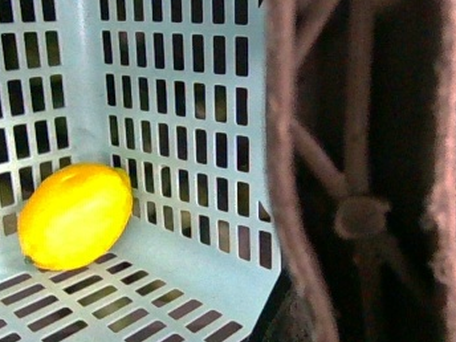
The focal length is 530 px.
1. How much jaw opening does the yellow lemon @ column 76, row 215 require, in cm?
Roughly 7.2 cm.
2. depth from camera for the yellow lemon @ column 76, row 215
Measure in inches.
Its depth is about 12.1 in.
